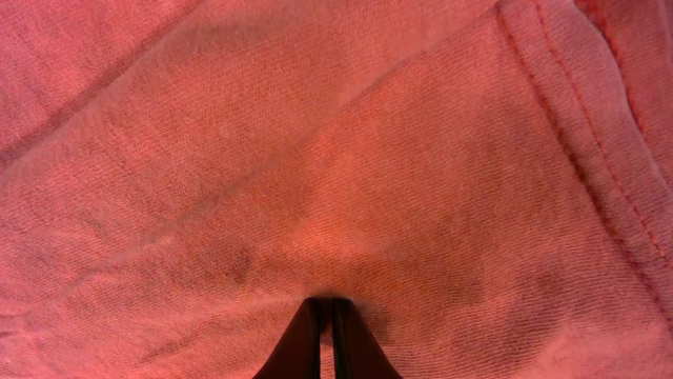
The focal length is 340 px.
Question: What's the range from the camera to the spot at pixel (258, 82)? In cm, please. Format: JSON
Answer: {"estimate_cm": 8.0}

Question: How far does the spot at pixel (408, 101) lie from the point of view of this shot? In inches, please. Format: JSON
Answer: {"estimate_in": 3.1}

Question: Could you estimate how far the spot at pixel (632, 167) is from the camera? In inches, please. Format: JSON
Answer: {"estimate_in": 3.1}

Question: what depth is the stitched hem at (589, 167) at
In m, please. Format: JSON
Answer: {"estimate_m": 0.081}

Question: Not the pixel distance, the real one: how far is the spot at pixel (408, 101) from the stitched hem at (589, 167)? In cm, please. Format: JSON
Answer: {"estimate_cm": 4.6}

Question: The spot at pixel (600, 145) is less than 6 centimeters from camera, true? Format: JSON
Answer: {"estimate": false}

